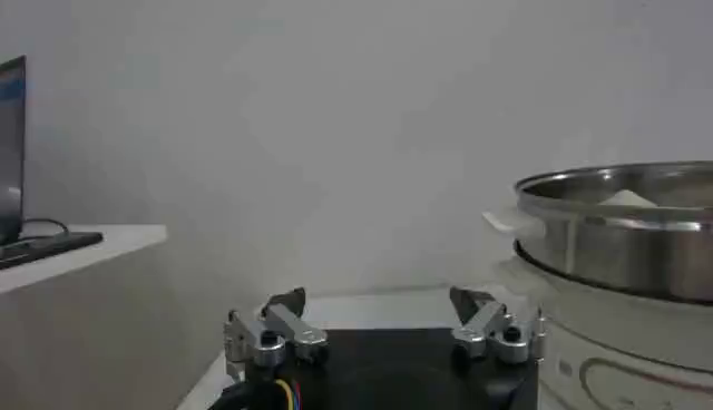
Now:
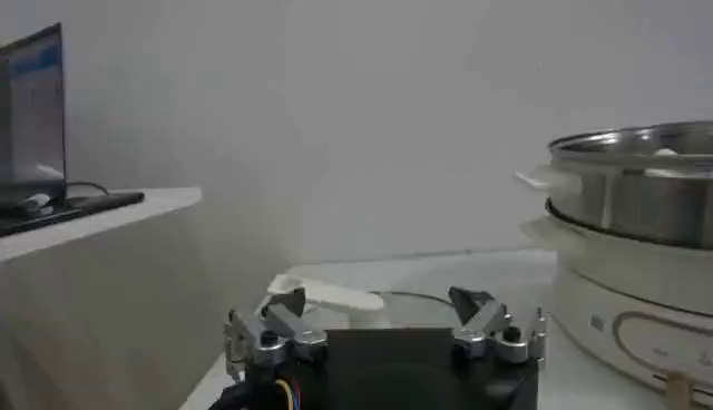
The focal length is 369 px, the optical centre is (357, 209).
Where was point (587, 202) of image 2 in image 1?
[551, 246]
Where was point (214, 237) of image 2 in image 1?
[184, 271]
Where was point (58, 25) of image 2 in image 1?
[22, 58]
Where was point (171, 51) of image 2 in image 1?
[144, 83]
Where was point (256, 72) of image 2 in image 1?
[231, 105]
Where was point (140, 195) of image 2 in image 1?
[99, 235]
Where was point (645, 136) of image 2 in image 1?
[606, 176]
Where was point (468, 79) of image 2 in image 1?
[440, 116]
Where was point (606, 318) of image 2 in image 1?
[573, 363]
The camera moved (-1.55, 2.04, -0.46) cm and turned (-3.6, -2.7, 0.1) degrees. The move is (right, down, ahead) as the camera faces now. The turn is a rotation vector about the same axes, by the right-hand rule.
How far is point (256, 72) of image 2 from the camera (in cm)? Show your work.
Same point in image 1: (231, 105)
Lens distortion: small
Corrected for the turn = (231, 105) rotated by (3.6, 2.7, -0.1) degrees = (248, 81)
Disparity in y = 81 − 72 = 9 px, too small to triangulate
Depth by eye ≈ 70.8 cm
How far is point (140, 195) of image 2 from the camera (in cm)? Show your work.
Same point in image 1: (99, 235)
Lens distortion: small
Corrected for the turn = (99, 235) rotated by (3.6, 2.7, -0.1) degrees = (125, 212)
Disparity in y = 212 − 195 = 17 px
Pixels from centre = 212 − 209 = 3 px
Depth = (focal length × move down − pixels from centre × move ahead) / disparity = (369 × 2.04 − 3 × (-0.46)) / 17 = (752.76 − (-1.38)) / 17 = 754.14 / 17 = 44.4 cm
